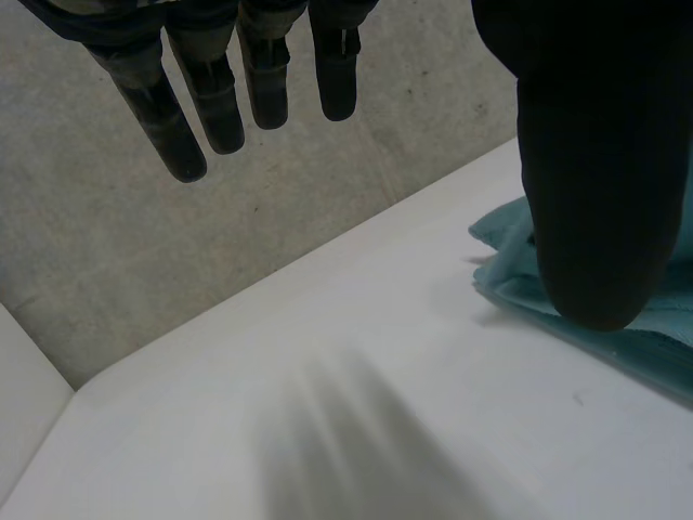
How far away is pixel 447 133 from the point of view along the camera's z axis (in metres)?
0.722

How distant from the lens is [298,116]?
2.109ft

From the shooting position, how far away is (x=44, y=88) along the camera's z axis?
1.771 feet

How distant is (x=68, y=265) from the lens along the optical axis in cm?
58.6

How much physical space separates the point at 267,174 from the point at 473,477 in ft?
1.757

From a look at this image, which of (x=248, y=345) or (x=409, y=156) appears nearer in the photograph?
(x=248, y=345)

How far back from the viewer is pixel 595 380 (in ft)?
0.705

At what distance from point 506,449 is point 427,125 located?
1.965 feet

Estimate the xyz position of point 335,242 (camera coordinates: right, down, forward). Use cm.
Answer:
(-2.0, -3.4, 67.5)

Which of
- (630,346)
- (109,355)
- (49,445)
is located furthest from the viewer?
(109,355)

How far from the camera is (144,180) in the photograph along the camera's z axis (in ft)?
1.953

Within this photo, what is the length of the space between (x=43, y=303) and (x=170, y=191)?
0.765ft

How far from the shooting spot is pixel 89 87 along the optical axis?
55.4cm

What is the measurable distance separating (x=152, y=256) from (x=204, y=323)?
12.5 cm

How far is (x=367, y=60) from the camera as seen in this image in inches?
25.92

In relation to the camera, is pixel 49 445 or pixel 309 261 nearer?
pixel 49 445

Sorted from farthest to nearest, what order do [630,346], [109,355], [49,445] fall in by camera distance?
[109,355] → [49,445] → [630,346]

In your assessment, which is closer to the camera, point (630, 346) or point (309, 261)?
point (630, 346)

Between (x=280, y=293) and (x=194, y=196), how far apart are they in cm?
19.5

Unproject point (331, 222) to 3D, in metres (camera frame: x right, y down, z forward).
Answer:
(-0.025, -0.066, 0.689)

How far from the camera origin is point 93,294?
603 mm

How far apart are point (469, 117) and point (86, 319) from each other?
2.241 feet

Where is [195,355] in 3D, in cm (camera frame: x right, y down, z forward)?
(-18.8, 11.4, 52.4)
